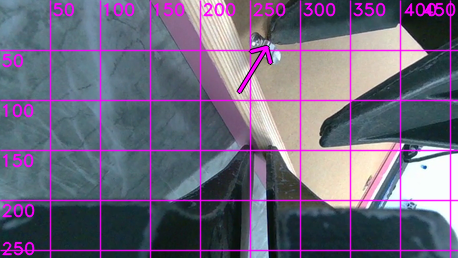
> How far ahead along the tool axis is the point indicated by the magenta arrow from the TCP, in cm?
about 3.1 centimetres
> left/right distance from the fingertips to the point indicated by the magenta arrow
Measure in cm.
0.3 centimetres right
